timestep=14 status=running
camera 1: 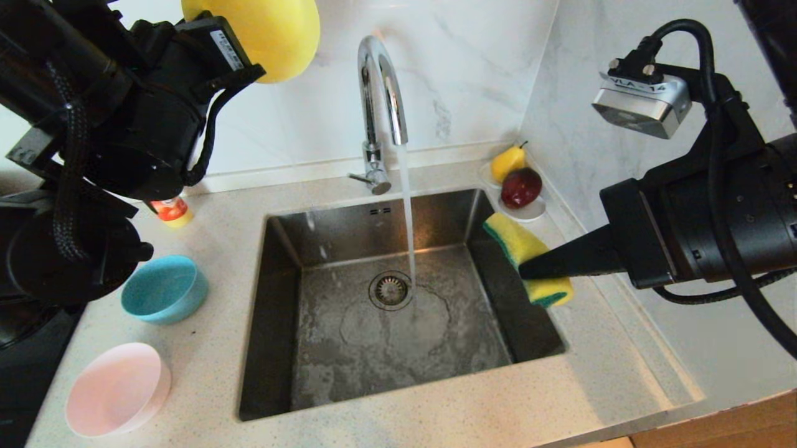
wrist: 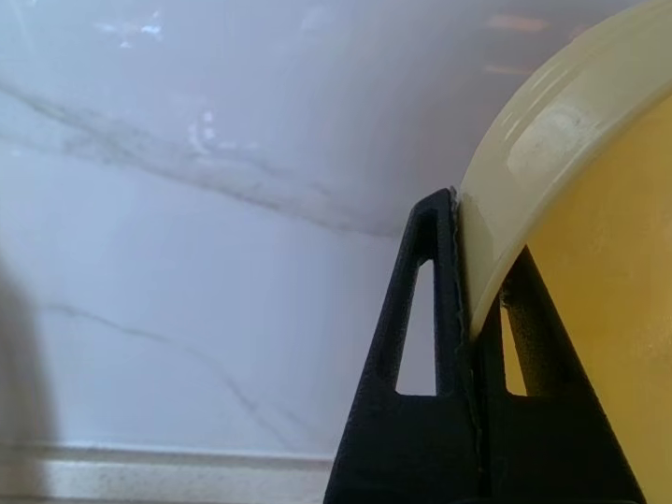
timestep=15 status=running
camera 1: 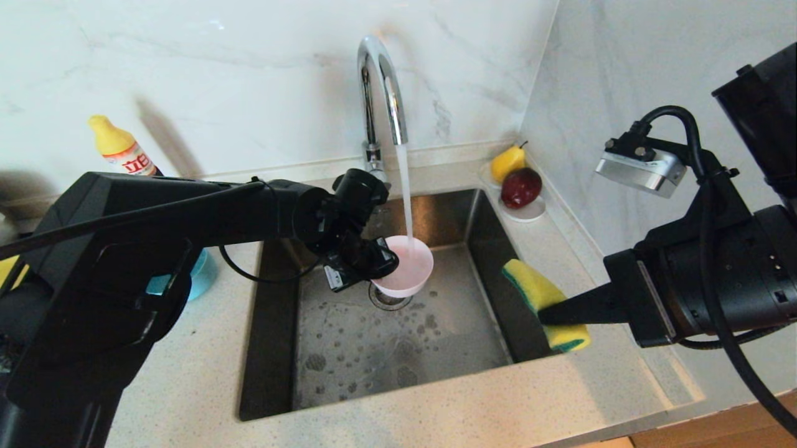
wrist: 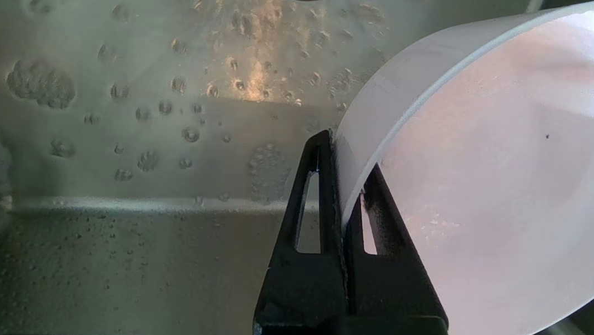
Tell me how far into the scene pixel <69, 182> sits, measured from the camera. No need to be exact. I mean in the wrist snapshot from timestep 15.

0.32 m

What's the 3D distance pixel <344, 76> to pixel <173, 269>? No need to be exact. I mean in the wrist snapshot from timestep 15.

0.23 m

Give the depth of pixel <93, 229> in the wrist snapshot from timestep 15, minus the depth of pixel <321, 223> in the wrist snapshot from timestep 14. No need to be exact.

-0.05 m

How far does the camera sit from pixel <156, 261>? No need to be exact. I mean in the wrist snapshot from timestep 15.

0.31 m

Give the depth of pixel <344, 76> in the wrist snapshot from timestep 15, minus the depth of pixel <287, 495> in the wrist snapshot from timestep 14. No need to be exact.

-0.14 m

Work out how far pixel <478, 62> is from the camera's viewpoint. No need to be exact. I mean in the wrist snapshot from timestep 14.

0.32 m

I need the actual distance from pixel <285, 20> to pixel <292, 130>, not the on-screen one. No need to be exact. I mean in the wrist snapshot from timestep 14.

0.06 m

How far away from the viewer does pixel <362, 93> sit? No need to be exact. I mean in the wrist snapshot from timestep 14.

0.33 m

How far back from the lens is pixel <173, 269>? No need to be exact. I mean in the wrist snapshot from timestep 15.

0.31 m

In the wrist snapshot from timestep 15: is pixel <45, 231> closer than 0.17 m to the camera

No

